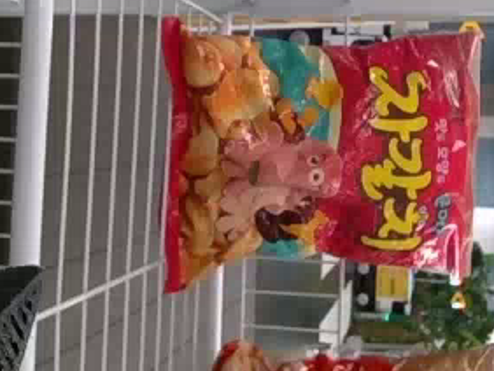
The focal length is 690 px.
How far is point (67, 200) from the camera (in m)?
0.644
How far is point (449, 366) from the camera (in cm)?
42.4
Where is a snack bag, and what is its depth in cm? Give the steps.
Position in the image: (312, 149)
Edge pixels: (172, 155), (473, 155)
Size in pixels = 473 - 172 = 301 px
True size ~ 20.8 cm
Depth = focal length * true size / size in pixels = 690 * 20.8 / 301 = 47.7 cm
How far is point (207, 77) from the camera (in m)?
0.429
